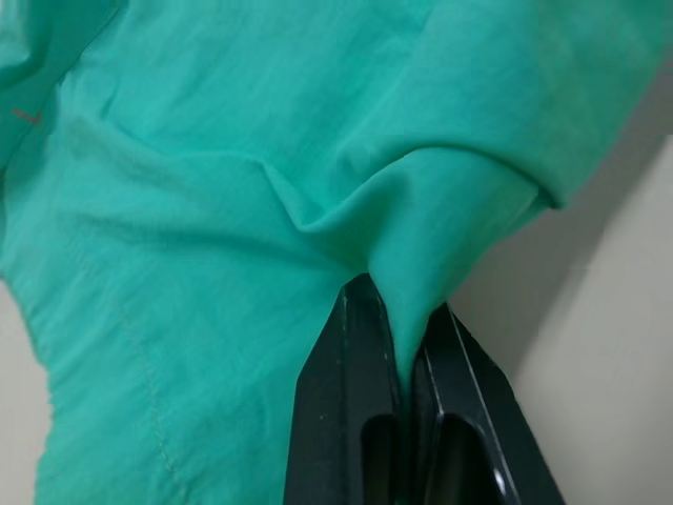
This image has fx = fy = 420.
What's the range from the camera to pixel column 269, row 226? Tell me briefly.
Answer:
Depth: 3.9 inches.
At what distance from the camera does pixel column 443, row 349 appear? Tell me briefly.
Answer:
Roughly 2.5 inches.
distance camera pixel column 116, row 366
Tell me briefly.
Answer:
Close to 4.6 inches.
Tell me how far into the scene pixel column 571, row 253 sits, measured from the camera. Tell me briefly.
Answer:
Estimated at 3.7 inches.
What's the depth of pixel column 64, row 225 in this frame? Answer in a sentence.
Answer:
It's about 5.8 inches away.
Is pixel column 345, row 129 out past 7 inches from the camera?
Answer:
No.
